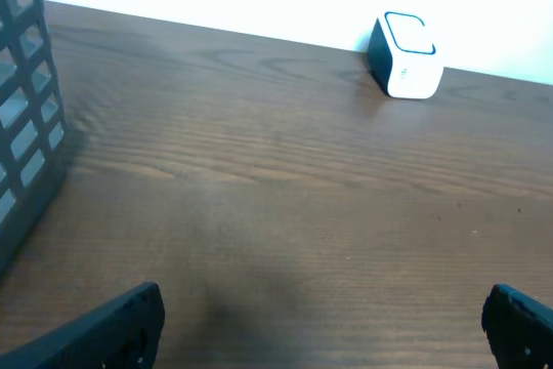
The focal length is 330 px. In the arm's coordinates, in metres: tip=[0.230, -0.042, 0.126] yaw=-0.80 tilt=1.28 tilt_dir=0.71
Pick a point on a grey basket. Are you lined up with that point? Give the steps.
Grey basket: pixel (29, 128)
Spot straight below the gripper: below the picture
Offset right in the picture ≈ -0.170 m
Offset up in the picture ≈ 0.122 m
Picture right, in the arm's axes = (cos(yaw), sin(yaw)) = (cos(-0.80), sin(-0.80)) = (0.697, -0.717)
Picture up, in the arm's axes = (-sin(yaw), cos(yaw)) = (0.717, 0.697)
Move = offset right · picture right + offset up · picture up = -0.170 · (0.697, -0.717) + 0.122 · (0.717, 0.697) = (-0.031, 0.207) m
Goal = tip + move = (0.230, -0.042) + (-0.031, 0.207) = (0.199, 0.165) m
Distance to move = √((-0.031)² + 0.207²) = 0.209 m
Lined up (within 0.02 m)? 0.209 ≥ 0.02, so no
